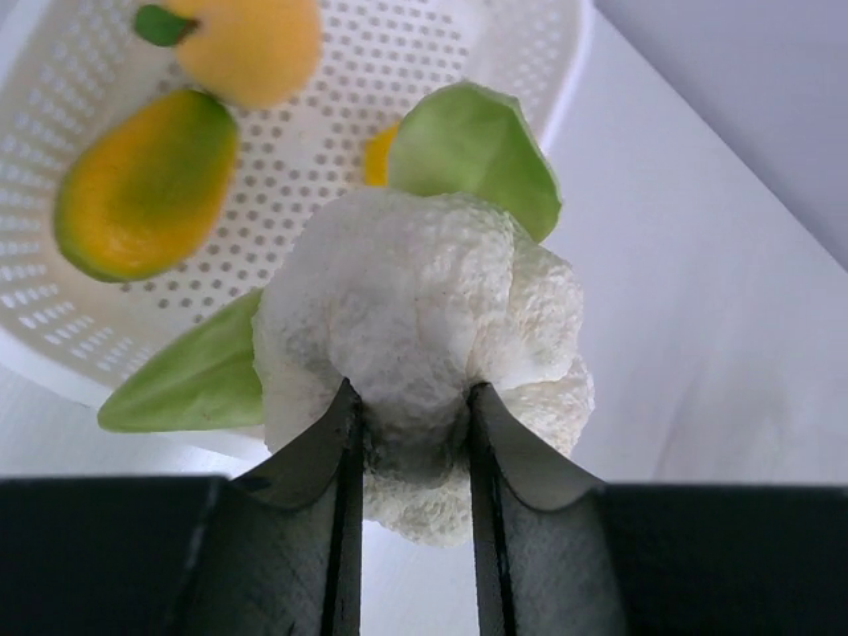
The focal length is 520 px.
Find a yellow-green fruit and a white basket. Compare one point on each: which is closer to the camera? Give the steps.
Yellow-green fruit: at (139, 186), depth ≈ 24.1 cm
White basket: at (399, 80), depth ≈ 35.9 cm
Compare the depths: 24.1 < 35.9
Closer: yellow-green fruit
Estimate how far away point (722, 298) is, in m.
0.51
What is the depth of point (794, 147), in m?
0.47
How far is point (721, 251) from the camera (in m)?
0.50
